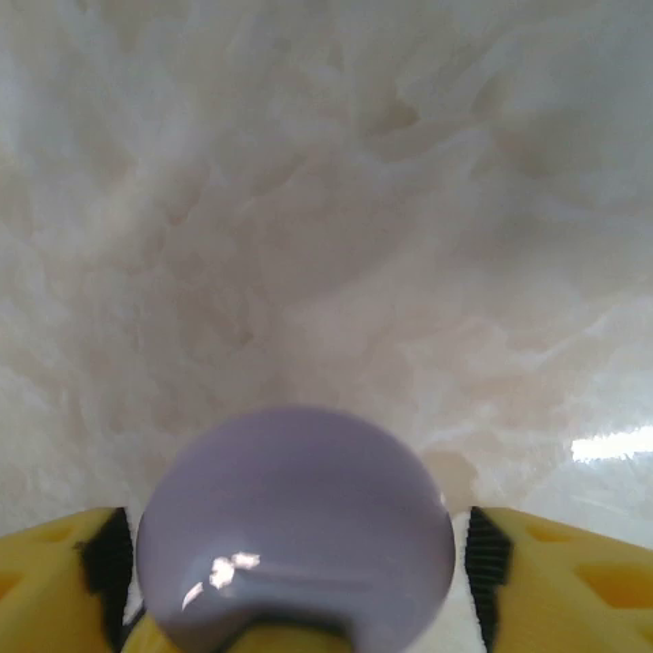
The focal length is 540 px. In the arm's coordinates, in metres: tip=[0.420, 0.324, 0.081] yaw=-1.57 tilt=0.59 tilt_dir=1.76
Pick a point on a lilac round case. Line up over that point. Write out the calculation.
Lilac round case: at (294, 516)
Going straight down, the gripper lands at: (300, 534)
Offset right in the image ≈ 0.004 m
Offset up in the image ≈ 0.016 m
Image right, in the arm's axes = (cos(yaw), sin(yaw)) = (cos(-1.57), sin(-1.57)) = (0.001, -1.000)
Image up, in the arm's axes = (-sin(yaw), cos(yaw)) = (1.000, 0.001)
Move = offset right × image right + offset up × image up = 0.004 × (0.001, -1.000) + 0.016 × (1.000, 0.001) = (0.016, -0.004) m
Target = tip + move = (0.420, 0.324) + (0.016, -0.004) = (0.436, 0.320) m
Distance to move = √(0.016² + (-0.004)²) = 0.016 m
Lined up before the move (within 0.02 m)? 0.016 < 0.02, so yes
